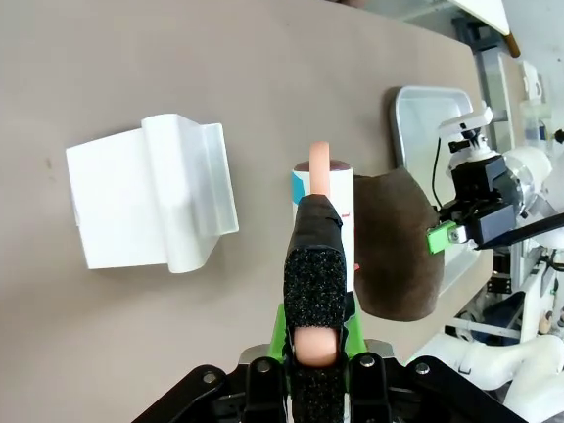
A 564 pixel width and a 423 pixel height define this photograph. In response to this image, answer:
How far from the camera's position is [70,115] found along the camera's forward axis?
255mm

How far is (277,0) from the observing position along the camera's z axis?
0.378m

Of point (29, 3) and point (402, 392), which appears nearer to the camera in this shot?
point (402, 392)

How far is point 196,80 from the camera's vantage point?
0.325m

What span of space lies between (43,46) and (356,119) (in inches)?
15.18

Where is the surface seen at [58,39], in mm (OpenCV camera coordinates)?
(-194, -148, 239)

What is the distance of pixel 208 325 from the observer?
13.48 inches

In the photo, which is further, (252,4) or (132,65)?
(252,4)

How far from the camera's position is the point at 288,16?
15.33 inches

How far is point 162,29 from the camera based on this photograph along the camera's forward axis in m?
0.298

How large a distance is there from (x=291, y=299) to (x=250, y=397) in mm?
31

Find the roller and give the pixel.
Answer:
(324, 187)

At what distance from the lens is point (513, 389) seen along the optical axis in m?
0.584

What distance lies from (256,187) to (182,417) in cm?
30.3

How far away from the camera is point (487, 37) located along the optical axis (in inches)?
102.17

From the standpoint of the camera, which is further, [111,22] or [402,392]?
[111,22]

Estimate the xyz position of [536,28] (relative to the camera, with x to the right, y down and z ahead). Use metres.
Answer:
(2.312, -1.664, 2.331)

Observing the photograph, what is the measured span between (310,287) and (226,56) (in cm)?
31.0
